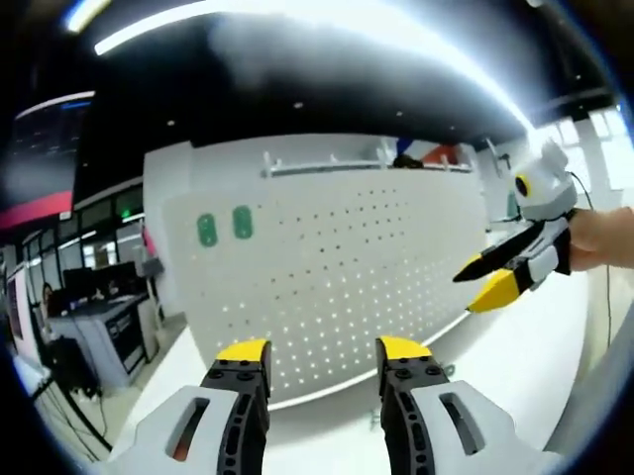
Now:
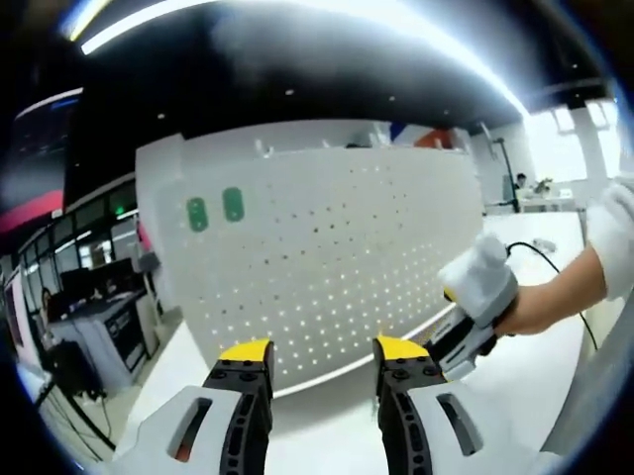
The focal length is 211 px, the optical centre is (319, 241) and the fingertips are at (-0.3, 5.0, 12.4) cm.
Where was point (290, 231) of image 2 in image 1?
[297, 249]
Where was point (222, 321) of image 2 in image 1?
[227, 333]
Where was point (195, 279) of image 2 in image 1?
[201, 291]
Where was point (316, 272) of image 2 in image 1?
[321, 291]
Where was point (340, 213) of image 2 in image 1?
[346, 232]
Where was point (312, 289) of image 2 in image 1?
[316, 307]
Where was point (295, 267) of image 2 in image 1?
[301, 286]
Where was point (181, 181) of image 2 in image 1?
[192, 196]
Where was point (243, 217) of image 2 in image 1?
[252, 234]
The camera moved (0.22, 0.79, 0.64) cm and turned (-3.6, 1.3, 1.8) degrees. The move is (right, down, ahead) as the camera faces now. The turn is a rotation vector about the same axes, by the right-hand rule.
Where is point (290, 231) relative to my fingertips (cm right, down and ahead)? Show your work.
Match in image 1: (297, 249)
Lens distortion: small
Without the rotation = (297, 249) rotated by (3.6, -1.3, -1.8) degrees = (292, 237)
Disparity in y = 237 - 231 = 6 px, too small to triangulate
Depth: about 28.7 cm
Right of the camera: about -4.0 cm
Down from the camera: about -1.5 cm
Offset = (right, down, depth) - fingertips = (-4.0, -1.5, 28.7) - (-0.3, 5.0, 12.4) = (-3.7, -6.5, 16.3) cm
Would the fingertips close on that exact spot? no
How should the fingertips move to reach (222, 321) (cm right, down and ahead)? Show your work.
Match in image 1: (227, 333)
Lens distortion: too large to triangulate
Depth: about 25.7 cm
Right of the camera: about -13.6 cm
Down from the camera: about 11.1 cm
Offset = (right, down, depth) - fingertips = (-13.6, 11.1, 25.7) - (-0.3, 5.0, 12.4) = (-13.3, 6.1, 13.3) cm
Would the fingertips close on that exact spot? no
